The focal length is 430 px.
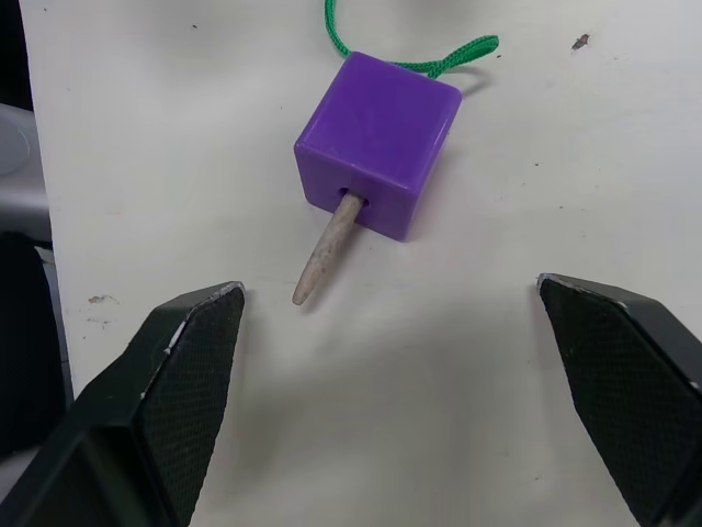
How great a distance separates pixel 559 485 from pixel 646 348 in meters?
0.042

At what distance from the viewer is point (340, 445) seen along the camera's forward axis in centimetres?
9.5

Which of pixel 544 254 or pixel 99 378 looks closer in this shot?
pixel 99 378

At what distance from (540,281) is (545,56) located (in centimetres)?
6.9

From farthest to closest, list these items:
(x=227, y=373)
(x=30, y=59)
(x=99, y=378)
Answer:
(x=30, y=59) > (x=227, y=373) > (x=99, y=378)

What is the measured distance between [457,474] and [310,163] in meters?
0.075

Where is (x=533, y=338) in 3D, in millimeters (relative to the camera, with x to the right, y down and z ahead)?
(43, 19, 101)

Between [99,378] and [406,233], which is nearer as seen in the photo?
[99,378]

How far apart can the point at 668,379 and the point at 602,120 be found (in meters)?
0.083

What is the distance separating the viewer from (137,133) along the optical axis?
119 mm

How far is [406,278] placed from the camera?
10.6cm

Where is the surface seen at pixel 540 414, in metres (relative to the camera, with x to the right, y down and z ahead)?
(0.042, 0.035, 0.096)

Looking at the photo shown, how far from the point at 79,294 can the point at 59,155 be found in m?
0.042

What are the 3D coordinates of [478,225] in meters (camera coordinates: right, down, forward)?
(0.032, -0.009, 0.109)

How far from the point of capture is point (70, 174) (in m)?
0.116

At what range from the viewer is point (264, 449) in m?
0.094

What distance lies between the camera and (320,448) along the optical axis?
95 mm

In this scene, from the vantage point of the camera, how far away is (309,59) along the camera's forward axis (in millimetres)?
126

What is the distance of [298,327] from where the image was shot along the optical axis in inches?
4.06

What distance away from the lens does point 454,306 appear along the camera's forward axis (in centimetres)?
10.4

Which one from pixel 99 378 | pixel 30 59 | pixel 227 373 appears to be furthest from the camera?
pixel 30 59
